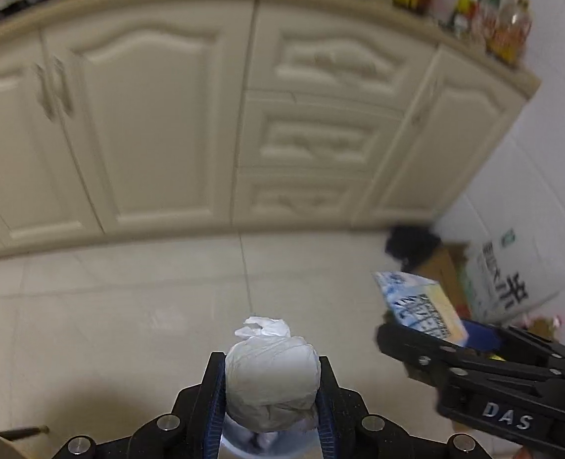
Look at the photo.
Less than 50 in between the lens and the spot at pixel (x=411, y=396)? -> Yes
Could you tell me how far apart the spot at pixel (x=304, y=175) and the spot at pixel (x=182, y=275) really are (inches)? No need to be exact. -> 19 in
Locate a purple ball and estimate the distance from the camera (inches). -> No purple ball visible
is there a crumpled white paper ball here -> Yes
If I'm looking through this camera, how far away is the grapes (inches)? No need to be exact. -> Not in frame
